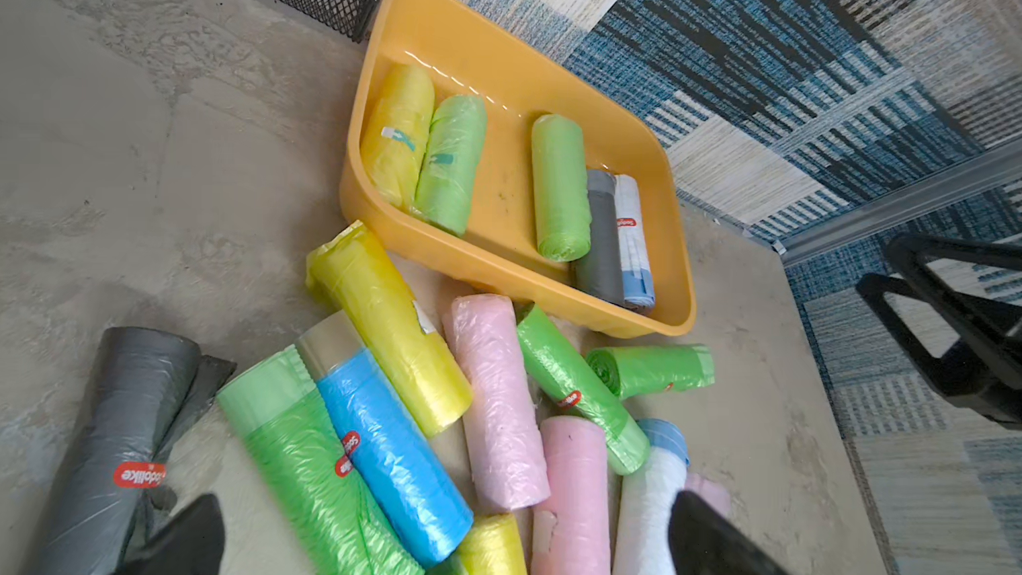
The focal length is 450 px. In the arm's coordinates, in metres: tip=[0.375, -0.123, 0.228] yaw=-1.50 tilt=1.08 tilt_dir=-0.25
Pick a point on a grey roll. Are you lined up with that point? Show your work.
Grey roll: pixel (118, 436)
Spot straight below the gripper: (259, 525)
Gap right in the image ≈ -0.074 m
Gap up in the image ≈ 0.031 m
Image right, in the arm's axes = (cos(yaw), sin(yaw)) = (cos(-1.50), sin(-1.50)) = (0.071, -0.997)
Image up, in the arm's axes = (-sin(yaw), cos(yaw)) = (0.997, 0.071)
Move = gap right · image right + gap up · image up = -0.074 · (0.071, -0.997) + 0.031 · (0.997, 0.071) = (0.026, 0.076) m
New position = tip + move = (0.375, -0.123) + (0.026, 0.076) = (0.401, -0.047) m
Length of the move = √(0.026² + 0.076²) = 0.080 m
Lined up (within 0.02 m)? 0.080 ≥ 0.02, so no
